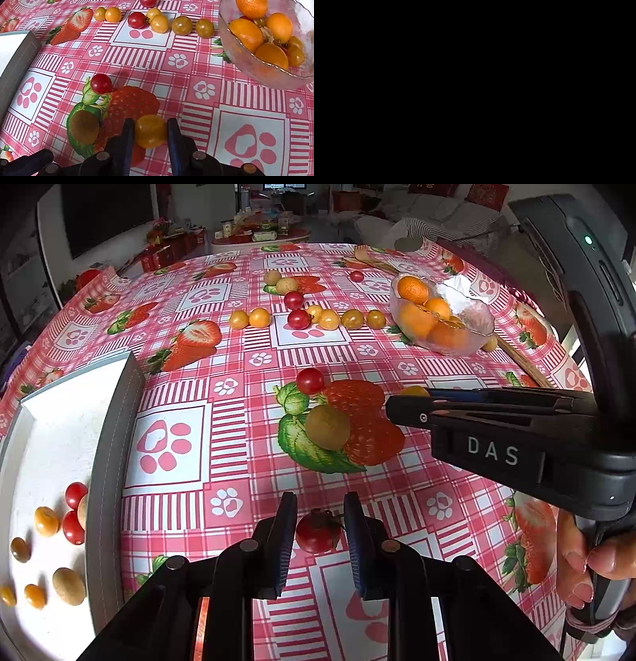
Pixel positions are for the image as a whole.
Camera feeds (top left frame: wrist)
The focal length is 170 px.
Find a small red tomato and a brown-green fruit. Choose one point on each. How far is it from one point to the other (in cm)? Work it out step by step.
Small red tomato: at (100, 83), depth ≈ 14.8 cm
Brown-green fruit: at (84, 127), depth ≈ 12.1 cm
Offset in the image plane ≈ 3.4 cm
Depth offset = 14.8 - 12.1 = 2.7 cm
Distance = √(offset in the image plane² + depth offset²) = √(3.4² + 2.7²) = 4.3 cm
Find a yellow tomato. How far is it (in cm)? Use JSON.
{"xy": [150, 132], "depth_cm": 11.0}
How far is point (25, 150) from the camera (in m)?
0.139
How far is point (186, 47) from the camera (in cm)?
17.1
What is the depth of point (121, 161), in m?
0.077
